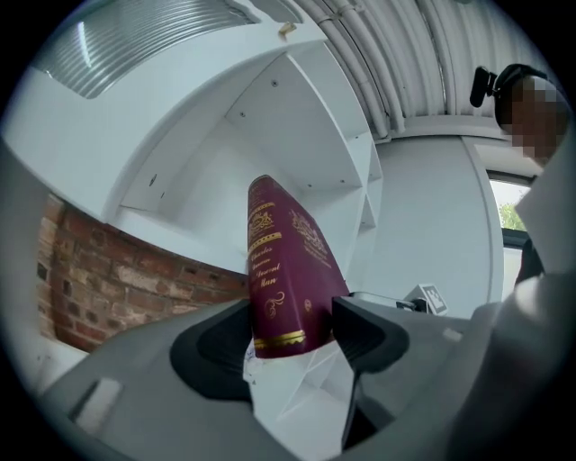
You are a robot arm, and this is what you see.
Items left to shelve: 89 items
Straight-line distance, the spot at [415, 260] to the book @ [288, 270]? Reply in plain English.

Straight-line distance, the spot at [415, 260] to the book @ [288, 270]: 924 millimetres.

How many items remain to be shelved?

There are 89 items left to shelve.

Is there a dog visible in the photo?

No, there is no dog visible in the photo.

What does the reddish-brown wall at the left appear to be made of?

Bricks and mortar.

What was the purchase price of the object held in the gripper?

Cannot be determined from the photo.

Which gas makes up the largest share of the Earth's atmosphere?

Nitrogen makes up the largest share of the Earth's atmosphere.

